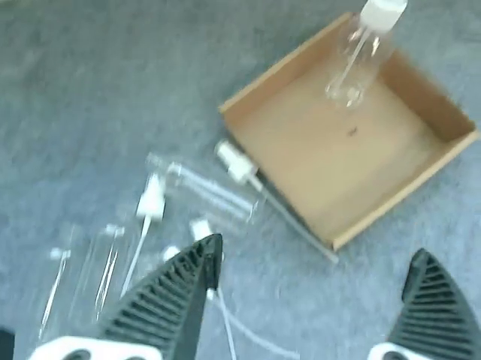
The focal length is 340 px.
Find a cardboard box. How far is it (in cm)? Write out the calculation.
Location: (343, 165)
Endpoints: (290, 53), (407, 195)
Size in the image = √((407 - 290)² + (195 - 53)²) = 184 px
Physical size ≈ 15.5 cm
Distance = focal length · physical size / size in the image = 340 · 15.5 / 184 = 28.6 cm
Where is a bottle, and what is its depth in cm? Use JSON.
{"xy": [364, 46], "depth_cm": 24.7}
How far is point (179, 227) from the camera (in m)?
0.315
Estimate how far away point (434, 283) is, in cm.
9.7
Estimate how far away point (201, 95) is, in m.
0.343
